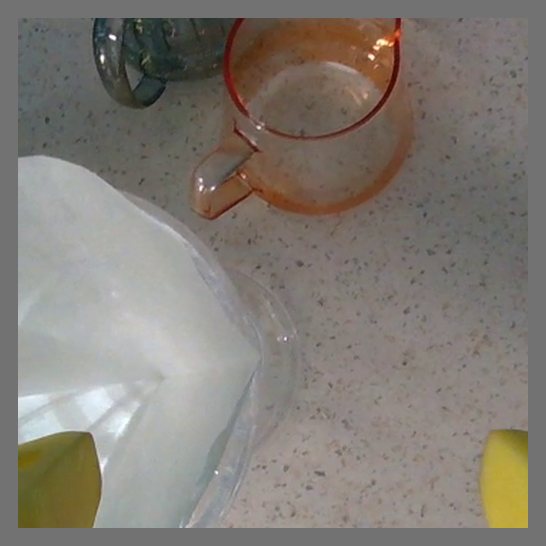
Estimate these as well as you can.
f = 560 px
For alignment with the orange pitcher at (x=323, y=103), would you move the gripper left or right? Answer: Looks like right.
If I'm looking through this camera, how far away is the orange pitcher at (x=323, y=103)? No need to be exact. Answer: The depth is 32 centimeters.
